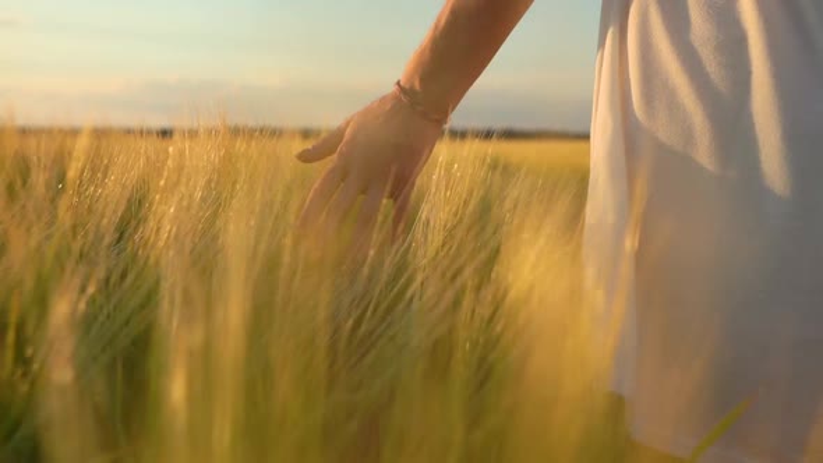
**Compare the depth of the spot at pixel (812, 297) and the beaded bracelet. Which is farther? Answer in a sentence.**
The beaded bracelet is deeper.

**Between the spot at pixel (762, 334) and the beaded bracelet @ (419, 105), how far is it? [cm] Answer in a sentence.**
I get 38.6 cm.

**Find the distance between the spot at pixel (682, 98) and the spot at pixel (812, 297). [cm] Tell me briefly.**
19.9 cm

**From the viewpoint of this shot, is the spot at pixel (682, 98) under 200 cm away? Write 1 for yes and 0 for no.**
1

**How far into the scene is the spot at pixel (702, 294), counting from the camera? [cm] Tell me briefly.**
116.3 cm from the camera.

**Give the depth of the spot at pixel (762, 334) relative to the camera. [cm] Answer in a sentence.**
It's about 115.2 cm away.

